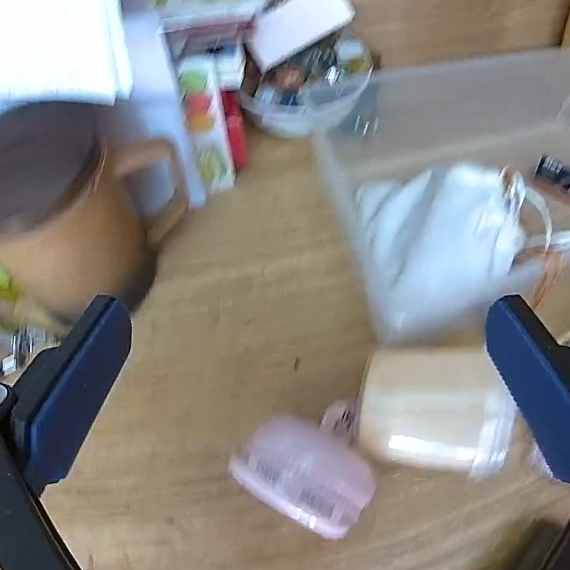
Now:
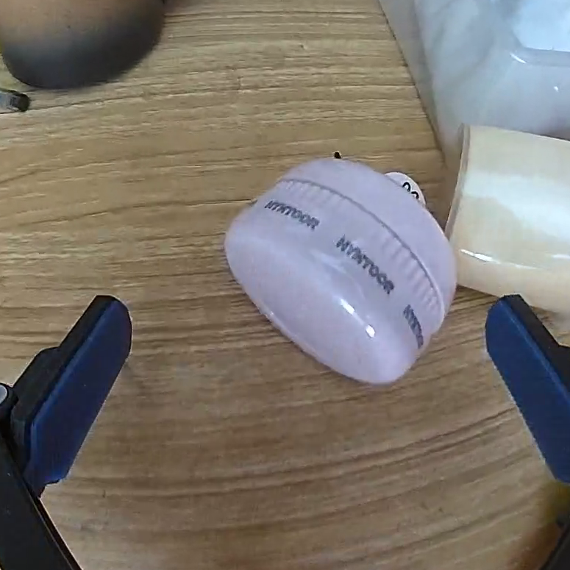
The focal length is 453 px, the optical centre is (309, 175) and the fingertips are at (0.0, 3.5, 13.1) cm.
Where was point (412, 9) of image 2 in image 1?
[352, 213]
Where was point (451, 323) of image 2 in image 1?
[389, 473]
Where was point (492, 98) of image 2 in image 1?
[411, 304]
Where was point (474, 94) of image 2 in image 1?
[396, 302]
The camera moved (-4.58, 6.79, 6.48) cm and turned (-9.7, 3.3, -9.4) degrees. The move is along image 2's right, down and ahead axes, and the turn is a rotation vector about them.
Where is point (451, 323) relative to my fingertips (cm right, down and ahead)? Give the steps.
Match in image 1: (389, 473)
Lens distortion: noticeable, but triangulation still works here
With the camera's turn undone = (389, 473) rotated by (9.7, -3.3, 9.4) degrees = (317, 378)
Shift in x = 317 - 451 = -134 px
Pixels from centre = 317 - 309 = 8 px
Depth = (focal length * move right - pixels from centre * move ahead) / shift = (453 * (-4.58) - 8 * 6.48) / (-134) = (-2074.74 - 51.84) / (-134) = -2126.58 / (-134) = 15.9 cm
Right of the camera: about 5.3 cm
Down from the camera: about 5.5 cm
From the fingertips = (right, down, depth) - fingertips = (5.3, 5.5, 15.9) - (0.0, 3.5, 13.1) = (5.3, 2.0, 2.8) cm
Between the fingers? no
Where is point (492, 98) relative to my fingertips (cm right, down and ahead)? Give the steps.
Match in image 1: (411, 304)
Lens distortion: too large to triangulate
Estimated depth: about 14.9 cm
Right of the camera: about 6.4 cm
Down from the camera: about -2.7 cm
From the fingertips = (right, down, depth) - fingertips = (6.4, -2.7, 14.9) - (0.0, 3.5, 13.1) = (6.4, -6.2, 1.8) cm
Between the fingers? no
